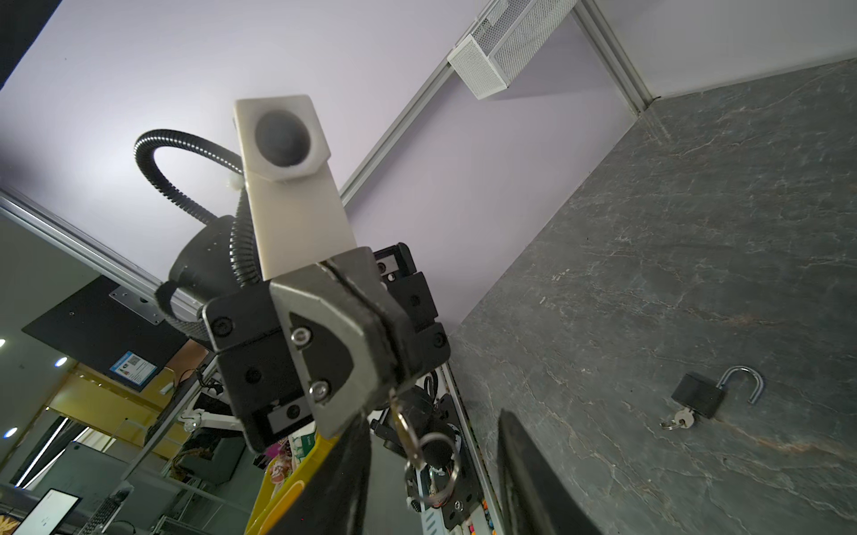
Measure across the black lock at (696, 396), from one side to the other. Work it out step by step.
Actual size ≈ 3.3 cm
Opposite edges: (690, 408), (707, 378)
Size in the image = sqrt((707 - 690)^2 + (408 - 378)^2) = 34 px
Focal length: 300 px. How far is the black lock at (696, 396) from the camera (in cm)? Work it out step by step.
Distance from the camera = focal length * actual size / size in the image = 300 * 3.3 / 34 = 29.1 cm
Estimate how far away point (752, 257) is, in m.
0.34
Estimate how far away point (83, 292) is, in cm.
66.4
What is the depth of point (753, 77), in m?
0.50
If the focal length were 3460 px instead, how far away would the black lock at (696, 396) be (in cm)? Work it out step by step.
Distance from the camera = focal length * actual size / size in the image = 3460 * 3.3 / 34 = 335.8 cm
